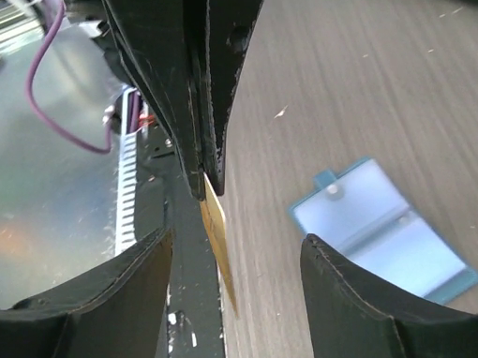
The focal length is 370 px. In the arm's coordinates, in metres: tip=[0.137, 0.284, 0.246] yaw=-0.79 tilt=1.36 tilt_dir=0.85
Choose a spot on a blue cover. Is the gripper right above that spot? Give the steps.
Blue cover: pixel (355, 210)
Where the gripper would land: (306, 321)
Gap right in the image ≈ 0.058 m
Gap up in the image ≈ 0.099 m
Image right, in the arm's axes = (cos(yaw), sin(yaw)) = (cos(-0.79), sin(-0.79)) = (0.704, -0.710)
Image up, in the arm's axes = (-sin(yaw), cos(yaw)) = (0.710, 0.704)
Move = gap right × image right + gap up × image up = 0.058 × (0.704, -0.710) + 0.099 × (0.710, 0.704) = (0.111, 0.029) m
Goal = tip + move = (0.137, 0.284) + (0.111, 0.029) = (0.248, 0.313) m
Distance to move = √(0.111² + 0.029²) = 0.115 m
Lined up (within 0.02 m)? 0.115 ≥ 0.02, so no
